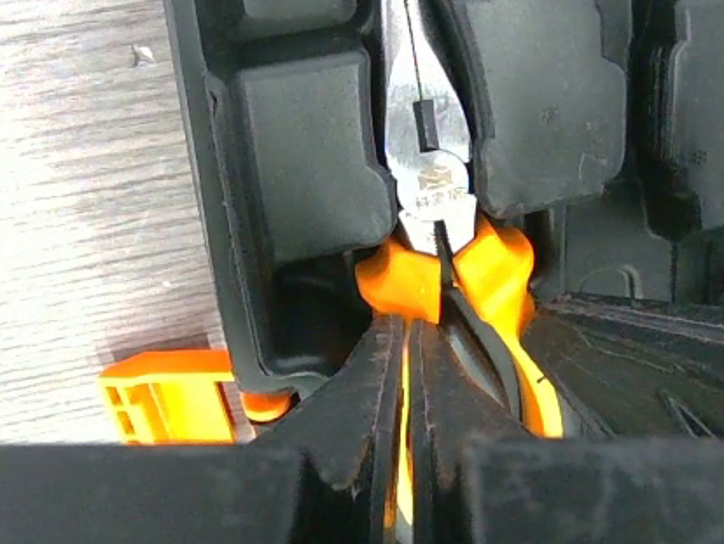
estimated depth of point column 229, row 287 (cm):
13.2
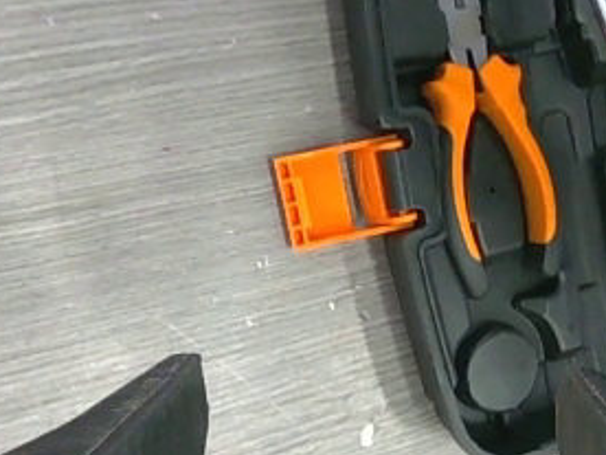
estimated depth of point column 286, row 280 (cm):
34.1
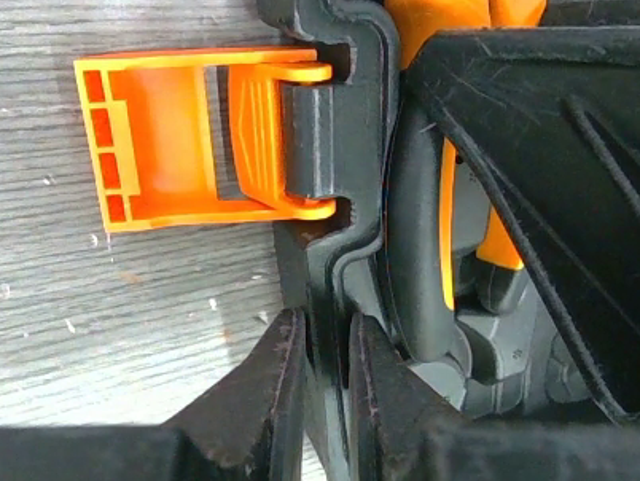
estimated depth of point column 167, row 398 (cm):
16.5
